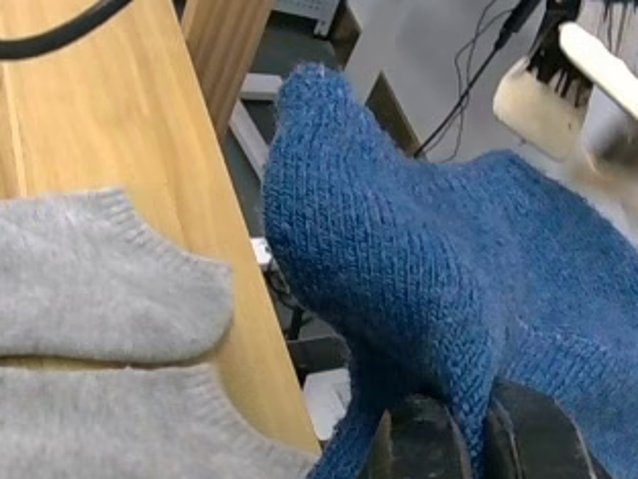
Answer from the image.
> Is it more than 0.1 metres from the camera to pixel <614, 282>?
Yes
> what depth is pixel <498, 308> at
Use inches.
4.3 inches
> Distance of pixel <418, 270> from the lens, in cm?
9.7 centimetres
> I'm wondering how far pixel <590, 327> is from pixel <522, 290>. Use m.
0.013 metres
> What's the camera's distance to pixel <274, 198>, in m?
0.103 metres
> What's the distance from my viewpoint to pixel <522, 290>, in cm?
12.3 centimetres
